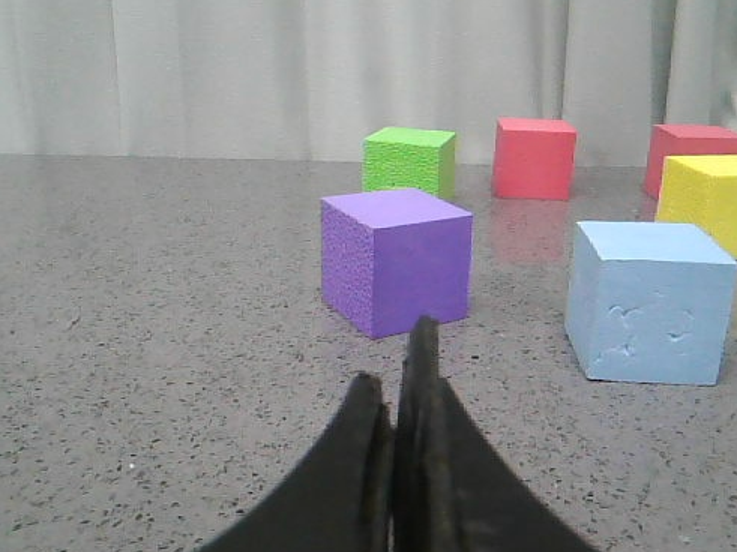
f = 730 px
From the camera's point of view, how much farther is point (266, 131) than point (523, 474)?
47.2 cm
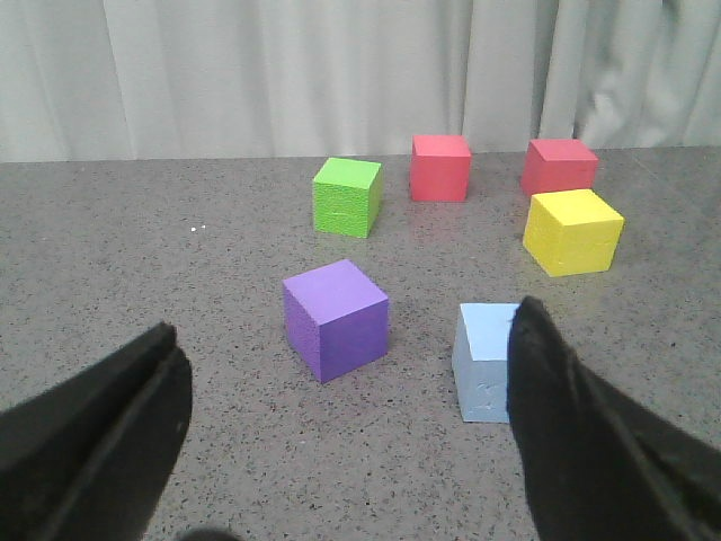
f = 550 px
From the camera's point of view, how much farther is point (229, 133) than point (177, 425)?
62.6 cm
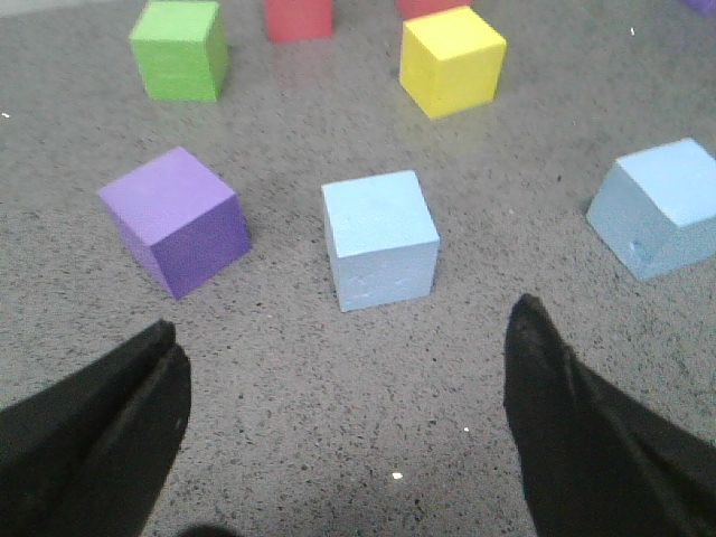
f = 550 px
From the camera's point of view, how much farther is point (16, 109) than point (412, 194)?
14.2 cm
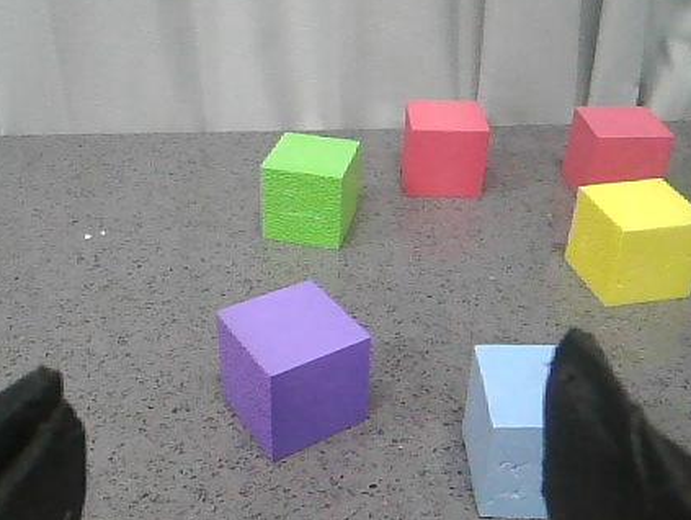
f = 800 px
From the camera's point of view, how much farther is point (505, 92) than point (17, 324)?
25.5 cm
